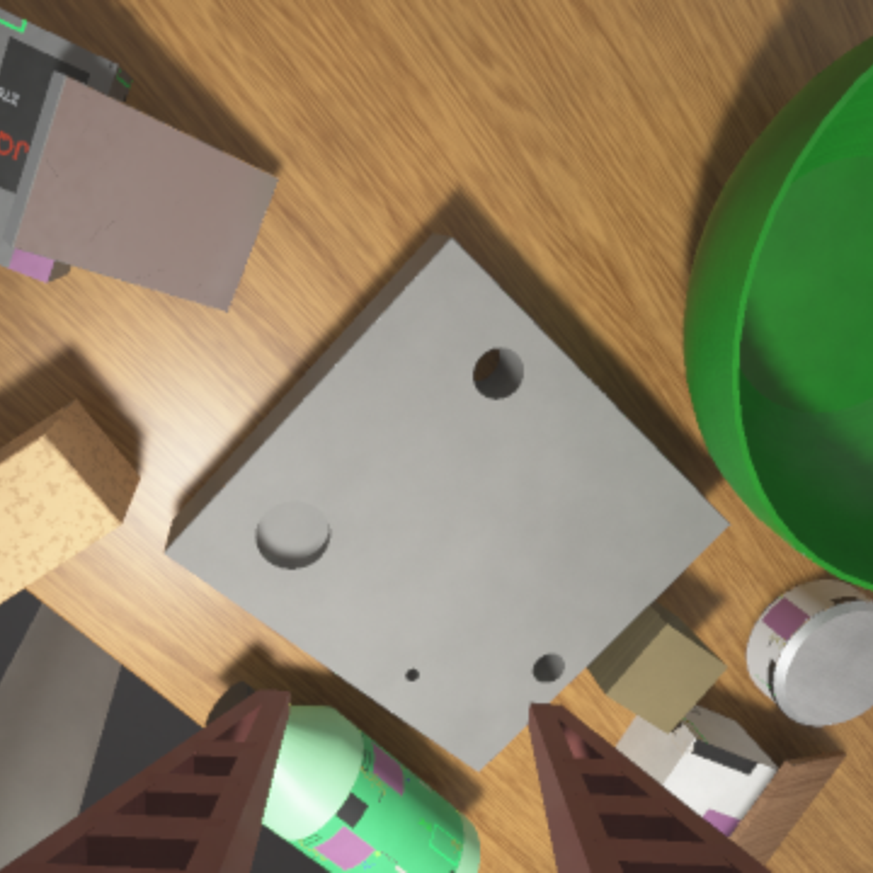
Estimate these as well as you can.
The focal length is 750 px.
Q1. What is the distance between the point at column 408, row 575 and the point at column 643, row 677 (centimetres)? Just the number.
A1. 14

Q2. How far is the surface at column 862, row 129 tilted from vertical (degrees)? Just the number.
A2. 56

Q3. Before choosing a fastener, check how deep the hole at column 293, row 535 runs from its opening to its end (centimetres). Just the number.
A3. 1

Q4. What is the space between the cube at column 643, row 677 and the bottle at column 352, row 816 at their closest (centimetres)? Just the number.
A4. 11

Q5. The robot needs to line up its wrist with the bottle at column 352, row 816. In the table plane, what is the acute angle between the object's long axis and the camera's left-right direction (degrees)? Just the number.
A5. 50

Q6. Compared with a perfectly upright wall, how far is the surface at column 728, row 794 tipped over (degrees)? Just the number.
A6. 90

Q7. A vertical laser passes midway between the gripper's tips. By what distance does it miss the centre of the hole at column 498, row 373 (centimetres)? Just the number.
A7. 8

